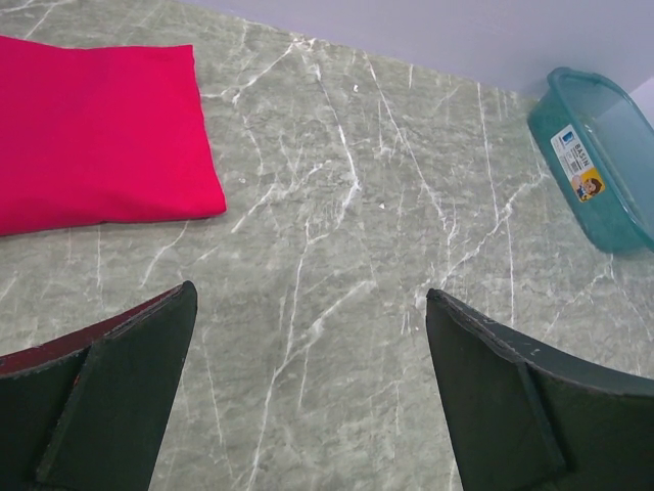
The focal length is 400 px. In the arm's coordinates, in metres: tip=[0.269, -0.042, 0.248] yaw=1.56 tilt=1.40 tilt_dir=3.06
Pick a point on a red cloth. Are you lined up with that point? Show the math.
Red cloth: pixel (105, 143)
Where the gripper would land if it went straight down: (212, 390)
Gap right in the image ≈ -0.139 m
Gap up in the image ≈ 0.220 m
Image right, in the arm's axes = (cos(yaw), sin(yaw)) = (cos(1.56), sin(1.56)) = (0.011, 1.000)
Image up, in the arm's axes = (-sin(yaw), cos(yaw)) = (-1.000, 0.011)
Move = gap right × image right + gap up × image up = -0.139 × (0.011, 1.000) + 0.220 × (-1.000, 0.011) = (-0.222, -0.137) m
Goal = tip + move = (0.269, -0.042) + (-0.222, -0.137) = (0.047, -0.179) m
Length of the move = √((-0.222)² + (-0.137)²) = 0.261 m
Lined up (within 0.02 m)? 0.261 ≥ 0.02, so no
